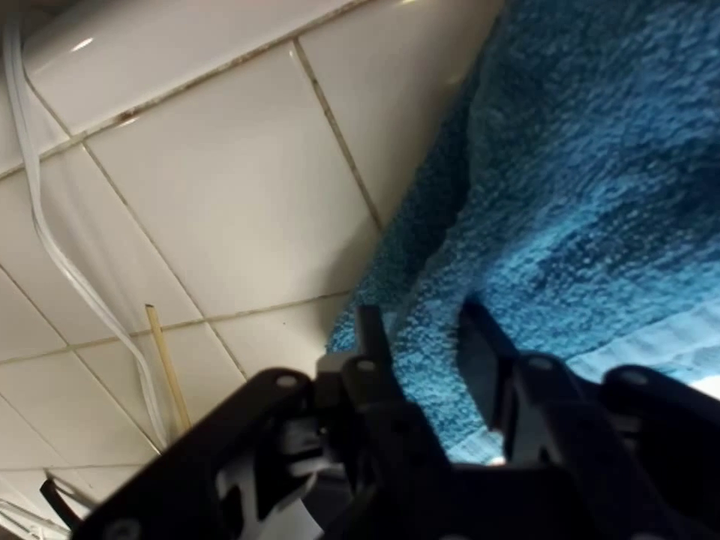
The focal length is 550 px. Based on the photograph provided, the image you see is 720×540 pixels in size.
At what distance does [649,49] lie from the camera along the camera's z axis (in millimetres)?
133

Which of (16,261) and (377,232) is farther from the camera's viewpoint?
(16,261)

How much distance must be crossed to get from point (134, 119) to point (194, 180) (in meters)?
0.034

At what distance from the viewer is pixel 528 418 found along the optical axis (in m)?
0.116

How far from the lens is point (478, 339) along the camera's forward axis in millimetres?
154

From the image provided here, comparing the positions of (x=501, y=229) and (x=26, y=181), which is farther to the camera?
(x=26, y=181)

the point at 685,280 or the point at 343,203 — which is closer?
the point at 685,280

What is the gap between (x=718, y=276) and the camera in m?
0.150

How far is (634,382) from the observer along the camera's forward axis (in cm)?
12.2

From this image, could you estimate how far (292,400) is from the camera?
11.3 cm

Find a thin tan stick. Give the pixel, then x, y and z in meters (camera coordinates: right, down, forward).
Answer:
(169, 367), at (-0.111, 0.057, 0.313)

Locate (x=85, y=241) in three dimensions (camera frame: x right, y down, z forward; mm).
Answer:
(-140, -14, 273)

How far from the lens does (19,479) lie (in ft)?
1.588

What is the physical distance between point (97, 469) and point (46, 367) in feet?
0.377

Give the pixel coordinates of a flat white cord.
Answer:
(63, 259)

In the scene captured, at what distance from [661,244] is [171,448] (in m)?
0.133

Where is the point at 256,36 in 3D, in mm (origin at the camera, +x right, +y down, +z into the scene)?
(-36, -80, 188)

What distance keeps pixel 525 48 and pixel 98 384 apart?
0.326 m

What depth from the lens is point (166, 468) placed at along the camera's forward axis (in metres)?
0.091
